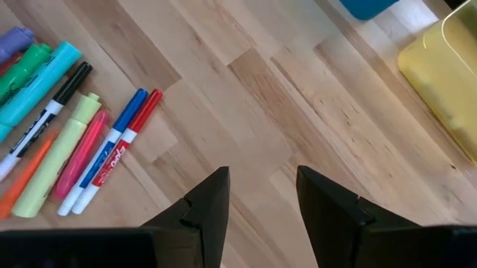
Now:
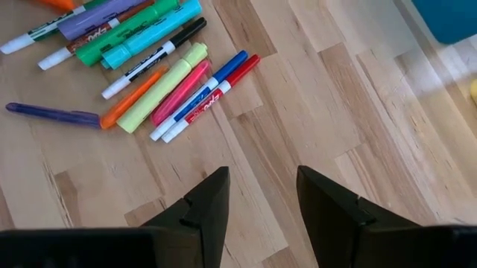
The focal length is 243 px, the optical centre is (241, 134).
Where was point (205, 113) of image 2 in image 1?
[116, 168]
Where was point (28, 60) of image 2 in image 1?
out of view
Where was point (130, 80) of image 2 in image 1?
[18, 156]
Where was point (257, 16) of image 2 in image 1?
[150, 42]
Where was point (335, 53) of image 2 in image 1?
[246, 62]
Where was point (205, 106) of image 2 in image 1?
[112, 163]
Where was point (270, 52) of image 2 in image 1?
[174, 80]
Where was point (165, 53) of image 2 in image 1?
[51, 115]
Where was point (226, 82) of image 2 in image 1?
[129, 130]
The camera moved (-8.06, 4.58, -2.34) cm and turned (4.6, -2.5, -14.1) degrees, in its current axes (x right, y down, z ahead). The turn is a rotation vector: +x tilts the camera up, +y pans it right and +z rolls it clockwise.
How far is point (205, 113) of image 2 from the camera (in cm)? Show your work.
Match in image 1: (116, 168)
Lens distortion: small
Corrected for the turn = (116, 168) rotated by (-4.6, 2.5, 14.1) degrees = (121, 157)
Parallax in x = 121 - 205 = -84 px
Pixels from centre = 121 - 241 = -120 px
Depth = (focal length * move right - pixels from centre * move ahead) / parallax = (243 * (-8.06) - (-120) * (-2.34)) / (-84) = (-1958.58 - 280.8) / (-84) = -2239.38 / (-84) = 26.7 cm
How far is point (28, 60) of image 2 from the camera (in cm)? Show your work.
Match in image 1: out of view, so can't triangulate
Depth by eye ~ 25.2 cm
